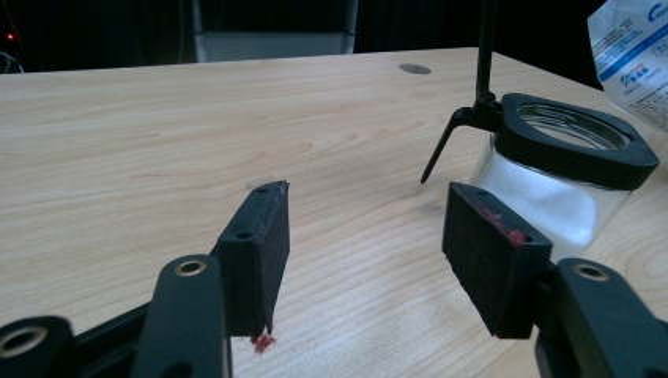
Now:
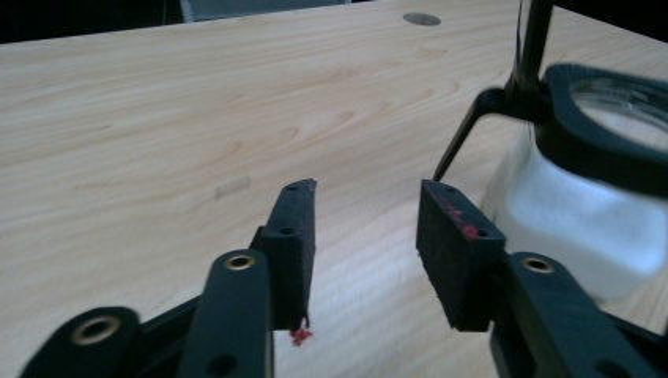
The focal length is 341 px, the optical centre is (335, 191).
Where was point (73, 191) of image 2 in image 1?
[131, 178]
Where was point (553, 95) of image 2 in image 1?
[505, 111]
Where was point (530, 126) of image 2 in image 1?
[490, 135]
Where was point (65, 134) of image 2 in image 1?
[122, 138]
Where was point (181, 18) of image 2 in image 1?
[196, 60]
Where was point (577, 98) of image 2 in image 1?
[525, 118]
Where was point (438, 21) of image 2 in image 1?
[429, 71]
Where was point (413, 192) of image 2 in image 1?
[406, 194]
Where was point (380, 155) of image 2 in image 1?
[379, 166]
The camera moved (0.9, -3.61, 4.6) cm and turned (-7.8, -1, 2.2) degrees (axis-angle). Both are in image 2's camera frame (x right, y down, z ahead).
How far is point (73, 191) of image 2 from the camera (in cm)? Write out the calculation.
Same point in image 1: (131, 178)
Lens distortion: small
With the camera's turn undone = (131, 178) rotated by (7.8, 1, -2.2) degrees = (135, 139)
Disparity in x = 135 - 73 = 62 px
Pixels from centre = 135 - 335 = -200 px
Depth = (focal length · move right - pixels from centre · move ahead) / disparity = (341 · 0.9 - (-200) · 4.6) / 62 = (306.9 - (-920)) / 62 = 1226.9 / 62 = 19.8 cm
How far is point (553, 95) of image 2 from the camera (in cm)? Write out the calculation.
Same point in image 1: (505, 111)
Lens distortion: small
With the camera's turn undone = (505, 111) rotated by (7.8, 1, -2.2) degrees = (516, 52)
Disparity in y = 52 - 95 = -43 px
Pixels from centre = 52 - 191 = -139 px
Depth = (focal length · move down - pixels from centre · move ahead) / disparity = (341 · (-3.61) - (-139) · 4.6) / (-43) = (-1231.01 - (-639.4)) / (-43) = -591.61 / (-43) = 13.8 cm
